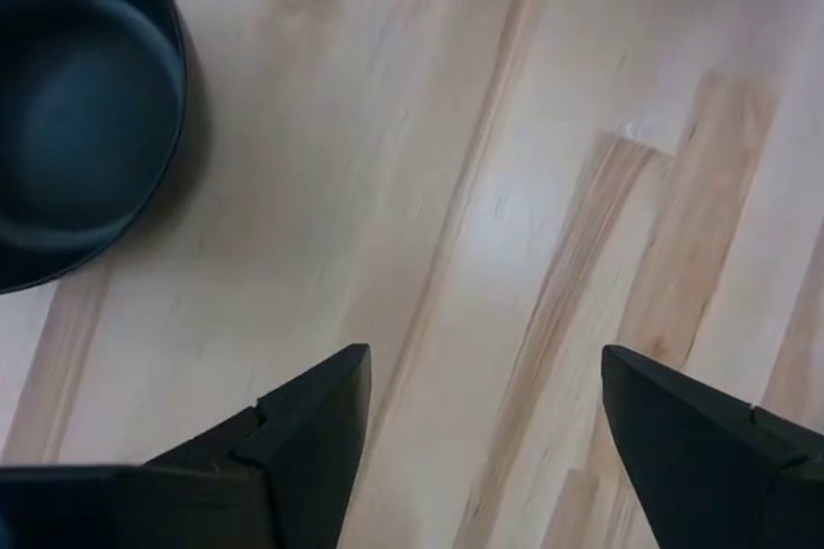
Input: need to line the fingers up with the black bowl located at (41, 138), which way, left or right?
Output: Left, as far as I can tell.
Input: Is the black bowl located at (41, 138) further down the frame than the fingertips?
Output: No.
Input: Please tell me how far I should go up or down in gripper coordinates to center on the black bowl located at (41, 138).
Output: You'd move 3.9 centimetres up.
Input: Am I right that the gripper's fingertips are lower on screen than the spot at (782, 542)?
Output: No.
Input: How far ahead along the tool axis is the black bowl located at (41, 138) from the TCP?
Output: About 15.8 centimetres.
